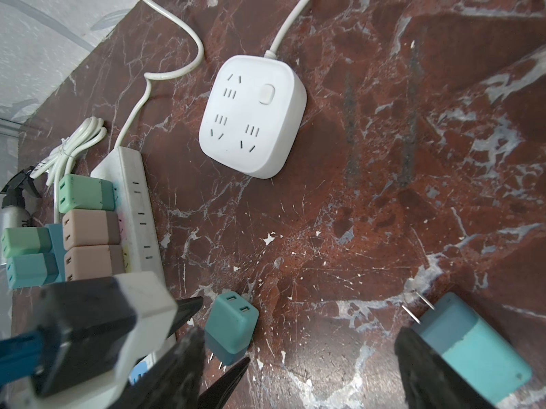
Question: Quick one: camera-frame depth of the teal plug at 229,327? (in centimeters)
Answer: About 20.7 centimeters.

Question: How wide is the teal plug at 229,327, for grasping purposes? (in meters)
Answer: About 0.045 meters.

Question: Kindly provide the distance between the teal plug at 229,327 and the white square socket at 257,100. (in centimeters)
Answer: About 19.3 centimeters.

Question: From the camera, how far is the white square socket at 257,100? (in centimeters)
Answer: About 20.8 centimeters.

